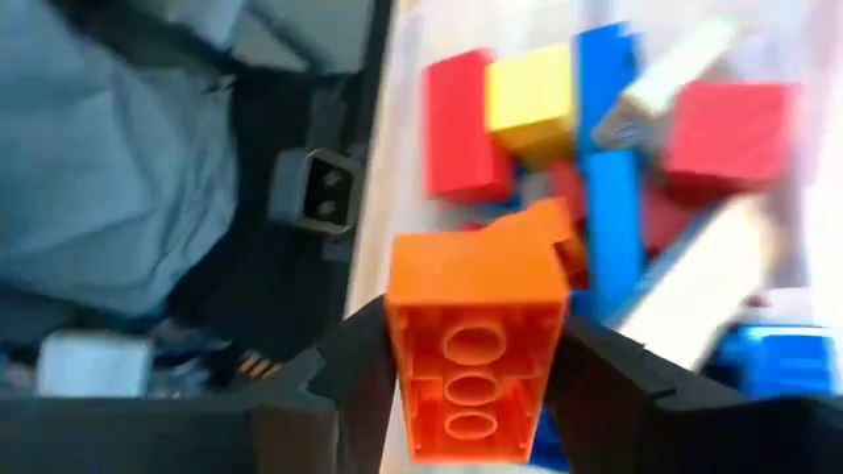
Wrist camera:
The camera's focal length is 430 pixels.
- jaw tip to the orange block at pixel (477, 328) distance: 3cm
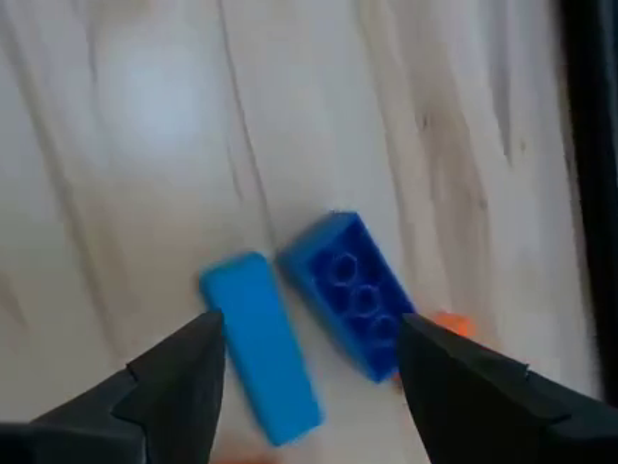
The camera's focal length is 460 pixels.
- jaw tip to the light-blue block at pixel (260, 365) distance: 7cm
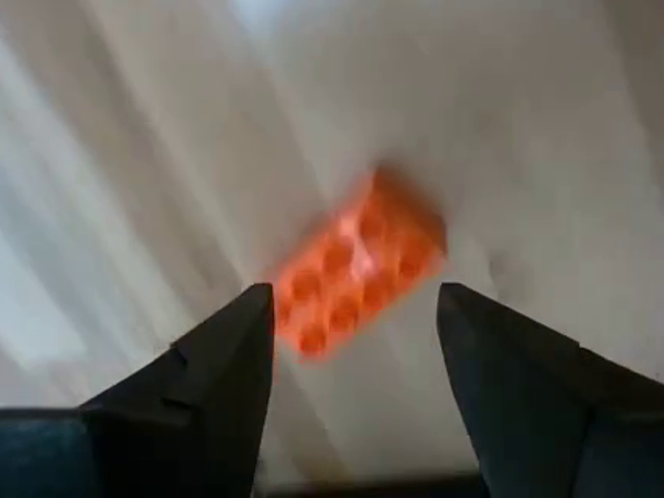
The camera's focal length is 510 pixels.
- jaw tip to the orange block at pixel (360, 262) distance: 6cm
